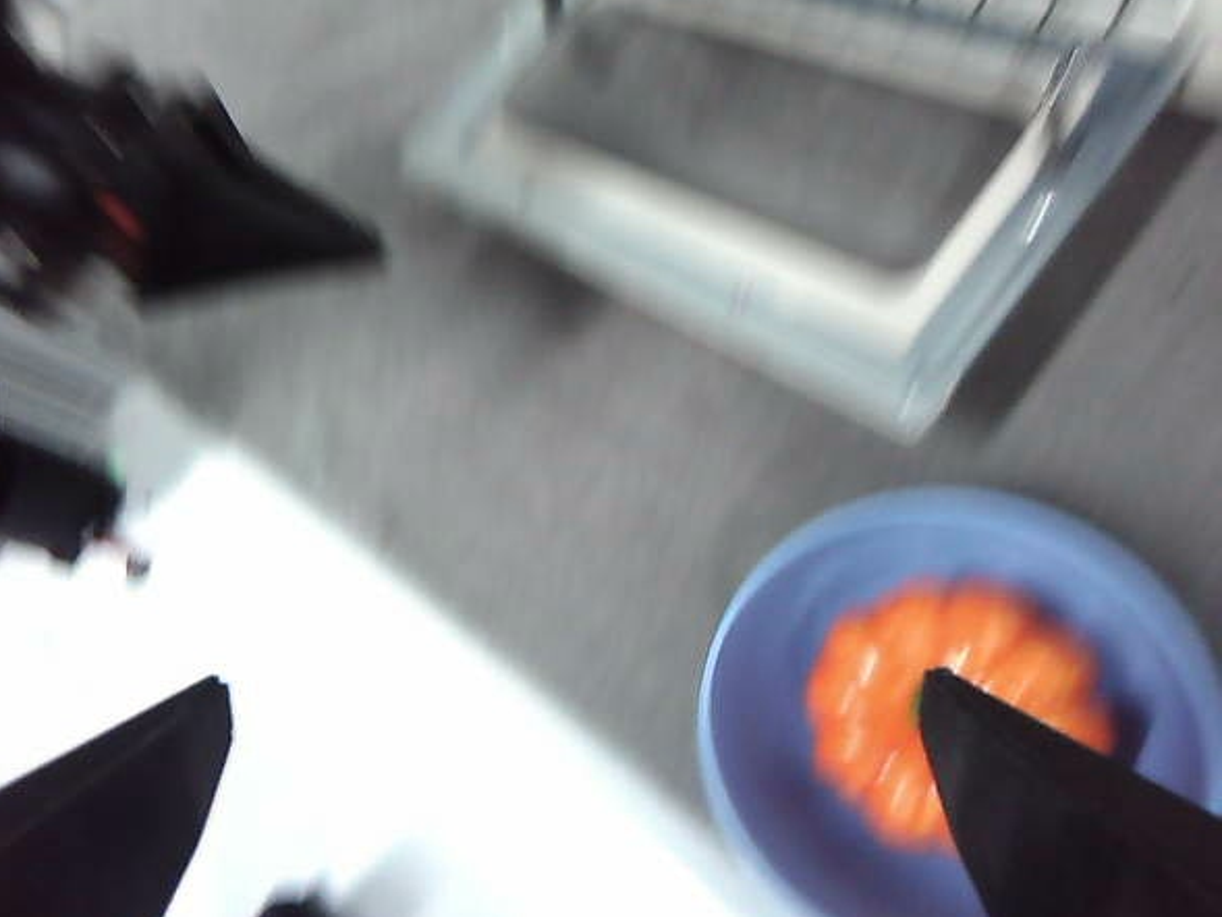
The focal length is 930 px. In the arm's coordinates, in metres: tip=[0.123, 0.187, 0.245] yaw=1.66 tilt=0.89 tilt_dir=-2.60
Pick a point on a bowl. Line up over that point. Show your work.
Bowl: at (774, 814)
Where the gripper would land: (868, 803)
Offset right in the picture ≈ -0.031 m
Offset up in the picture ≈ -0.001 m
Picture right, in the arm's axes = (cos(yaw), sin(yaw)) = (cos(1.66), sin(1.66)) = (-0.089, 0.996)
Picture up, in the arm's axes = (-sin(yaw), cos(yaw)) = (-0.996, -0.089)
Move = offset right · picture right + offset up · picture up = -0.031 · (-0.089, 0.996) + (-0.001) · (-0.996, -0.089) = (0.004, -0.031) m
New position = tip + move = (0.123, 0.187) + (0.004, -0.031) = (0.127, 0.156) m
Distance to move = √(0.004² + (-0.031)²) = 0.031 m
Lined up before moving (within 0.02 m)? 0.031 ≥ 0.02, so no
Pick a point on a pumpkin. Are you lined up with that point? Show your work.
Pumpkin: at (870, 712)
Where the gripper would land: (868, 803)
Offset right in the picture ≈ 0.004 m
Offset up in the picture ≈ 0.025 m
Picture right, in the arm's axes = (cos(yaw), sin(yaw)) = (cos(1.66), sin(1.66)) = (-0.089, 0.996)
Picture up, in the arm's axes = (-sin(yaw), cos(yaw)) = (-0.996, -0.089)
Move = offset right · picture right + offset up · picture up = 0.004 · (-0.089, 0.996) + 0.025 · (-0.996, -0.089) = (-0.025, 0.002) m
New position = tip + move = (0.123, 0.187) + (-0.025, 0.002) = (0.098, 0.189) m
Distance to move = √((-0.025)² + 0.002²) = 0.025 m
Lined up (within 0.02 m)? 0.025 ≥ 0.02, so no
